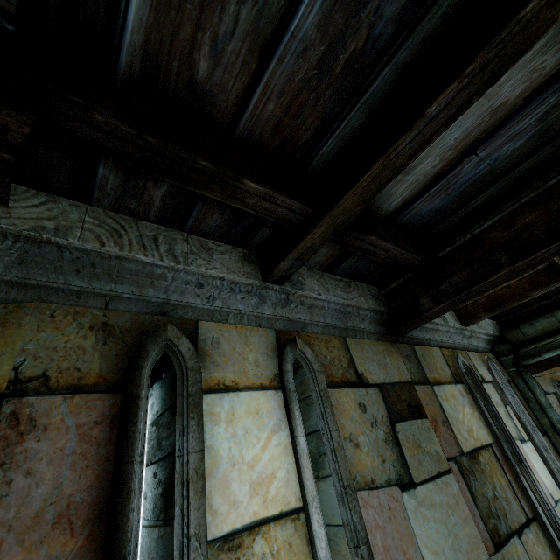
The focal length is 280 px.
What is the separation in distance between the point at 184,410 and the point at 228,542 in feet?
1.98

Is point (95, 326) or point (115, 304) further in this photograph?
point (115, 304)

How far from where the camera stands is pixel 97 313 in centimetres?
150

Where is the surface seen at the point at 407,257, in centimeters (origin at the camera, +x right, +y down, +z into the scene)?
(105, -18, 231)

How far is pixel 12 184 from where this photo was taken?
145 centimetres

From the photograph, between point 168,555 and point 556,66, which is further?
point 556,66

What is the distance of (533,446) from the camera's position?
351cm

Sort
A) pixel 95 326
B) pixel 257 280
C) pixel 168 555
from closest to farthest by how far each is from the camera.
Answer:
pixel 168 555 → pixel 95 326 → pixel 257 280

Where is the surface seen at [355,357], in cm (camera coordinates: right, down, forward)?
(68, 70, 252)

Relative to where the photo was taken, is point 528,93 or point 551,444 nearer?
point 528,93

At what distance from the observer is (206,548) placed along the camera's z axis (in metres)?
1.18

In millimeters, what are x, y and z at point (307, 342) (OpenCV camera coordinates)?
(224, 509, 2277)

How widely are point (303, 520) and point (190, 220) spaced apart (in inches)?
73.5

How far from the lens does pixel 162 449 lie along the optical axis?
1.51 metres

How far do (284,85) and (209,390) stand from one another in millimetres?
1632

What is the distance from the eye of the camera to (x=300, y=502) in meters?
1.54

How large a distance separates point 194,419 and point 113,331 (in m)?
0.63

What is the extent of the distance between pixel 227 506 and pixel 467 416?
287cm

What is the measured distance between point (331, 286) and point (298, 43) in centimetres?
182

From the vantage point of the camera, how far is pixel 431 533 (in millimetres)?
1921

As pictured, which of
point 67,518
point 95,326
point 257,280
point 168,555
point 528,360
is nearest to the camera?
point 67,518

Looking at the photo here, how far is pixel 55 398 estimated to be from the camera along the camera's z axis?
121 centimetres

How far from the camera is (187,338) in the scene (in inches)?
67.3
